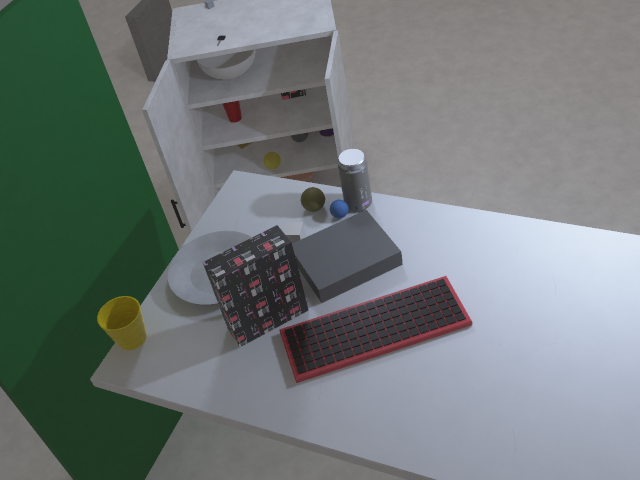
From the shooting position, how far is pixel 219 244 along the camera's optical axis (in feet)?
5.762

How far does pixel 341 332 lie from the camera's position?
1.521 metres

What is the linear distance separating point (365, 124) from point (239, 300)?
6.919 feet

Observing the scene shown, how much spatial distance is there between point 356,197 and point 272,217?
0.208 m

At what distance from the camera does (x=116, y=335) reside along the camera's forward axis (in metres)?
1.541

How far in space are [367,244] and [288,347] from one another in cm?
28.6

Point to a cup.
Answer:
(121,317)

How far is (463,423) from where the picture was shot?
1.362 metres

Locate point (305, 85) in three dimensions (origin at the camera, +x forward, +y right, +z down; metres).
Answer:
(2.490, -0.046, -0.495)

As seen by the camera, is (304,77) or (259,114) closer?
(304,77)

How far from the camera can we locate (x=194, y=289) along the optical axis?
5.500 feet

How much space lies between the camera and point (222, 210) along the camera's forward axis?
185.1cm

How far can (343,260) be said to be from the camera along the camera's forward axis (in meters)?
1.620

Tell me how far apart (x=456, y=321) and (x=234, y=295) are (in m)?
0.429

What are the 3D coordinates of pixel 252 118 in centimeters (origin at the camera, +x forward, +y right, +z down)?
(269.7, -23.4, -42.1)

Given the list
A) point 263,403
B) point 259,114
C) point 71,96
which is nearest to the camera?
point 263,403

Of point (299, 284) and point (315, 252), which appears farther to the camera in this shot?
point (315, 252)

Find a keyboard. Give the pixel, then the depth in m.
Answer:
[373,328], 1.516 m

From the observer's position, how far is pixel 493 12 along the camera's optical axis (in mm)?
3944
